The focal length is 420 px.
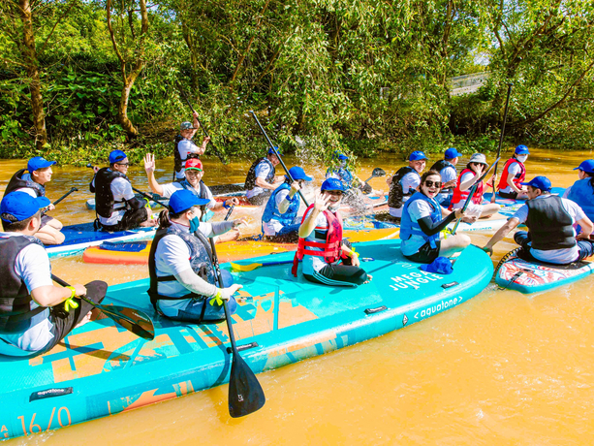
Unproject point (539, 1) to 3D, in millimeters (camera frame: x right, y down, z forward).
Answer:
(6561, -6006, 11612)

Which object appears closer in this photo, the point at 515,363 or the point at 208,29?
the point at 515,363

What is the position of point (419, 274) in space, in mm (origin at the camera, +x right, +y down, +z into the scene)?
(1228, 523, 4279)

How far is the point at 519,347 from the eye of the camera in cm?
368

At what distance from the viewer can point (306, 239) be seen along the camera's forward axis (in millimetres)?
3868

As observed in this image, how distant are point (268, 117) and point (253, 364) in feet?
29.8

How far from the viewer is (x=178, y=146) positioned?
689 centimetres

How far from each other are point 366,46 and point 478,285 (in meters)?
7.00

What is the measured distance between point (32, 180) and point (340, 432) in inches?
178

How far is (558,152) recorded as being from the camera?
16.1m

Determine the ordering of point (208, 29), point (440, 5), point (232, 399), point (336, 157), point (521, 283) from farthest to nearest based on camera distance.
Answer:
point (440, 5)
point (208, 29)
point (336, 157)
point (521, 283)
point (232, 399)

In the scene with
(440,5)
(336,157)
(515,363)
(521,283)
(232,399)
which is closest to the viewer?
(232,399)

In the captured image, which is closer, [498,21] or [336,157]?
[336,157]

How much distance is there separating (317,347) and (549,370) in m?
1.87

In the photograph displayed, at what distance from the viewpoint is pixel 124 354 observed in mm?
2835

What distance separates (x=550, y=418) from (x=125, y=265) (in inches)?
174

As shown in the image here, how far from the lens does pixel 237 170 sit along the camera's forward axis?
12785 millimetres

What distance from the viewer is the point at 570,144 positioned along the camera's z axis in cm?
1616

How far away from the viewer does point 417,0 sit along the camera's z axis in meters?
9.86

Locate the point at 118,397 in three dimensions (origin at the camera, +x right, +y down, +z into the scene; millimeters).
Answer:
(-1122, 1094, 2608)

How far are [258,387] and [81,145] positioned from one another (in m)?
12.8

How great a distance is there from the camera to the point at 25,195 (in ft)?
8.04

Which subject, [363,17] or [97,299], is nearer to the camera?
[97,299]
